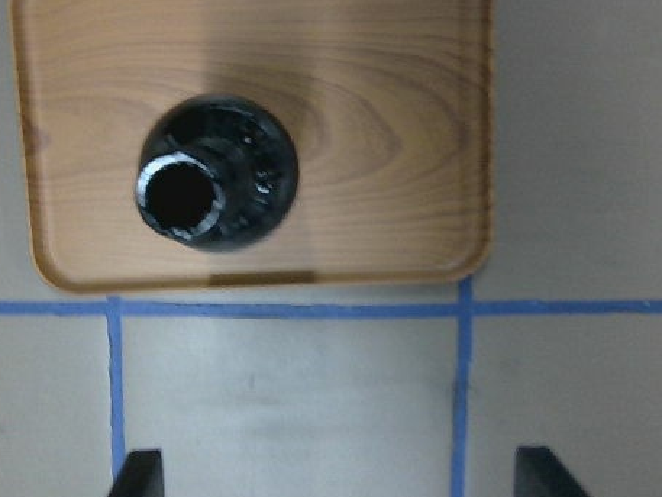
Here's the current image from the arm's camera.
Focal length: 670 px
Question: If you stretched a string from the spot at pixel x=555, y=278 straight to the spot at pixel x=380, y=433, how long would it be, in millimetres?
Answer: 163mm.

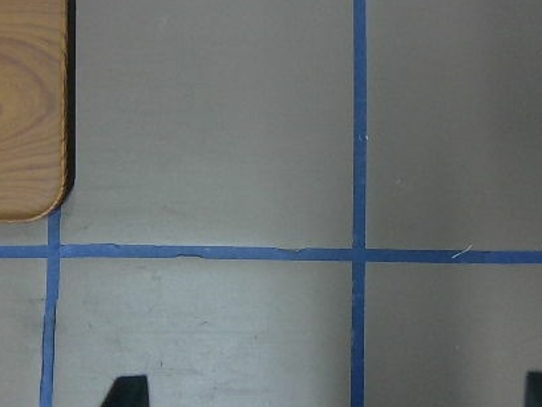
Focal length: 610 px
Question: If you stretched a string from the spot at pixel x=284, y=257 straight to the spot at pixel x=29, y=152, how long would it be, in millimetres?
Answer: 221mm.

